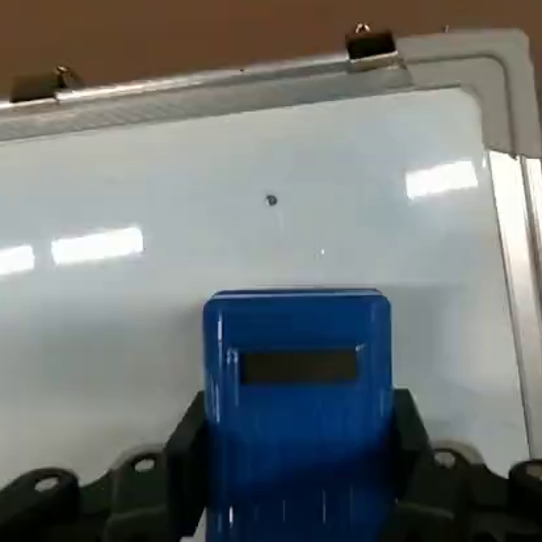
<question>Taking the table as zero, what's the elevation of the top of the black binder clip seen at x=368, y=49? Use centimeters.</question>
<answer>About 1.8 cm.</answer>
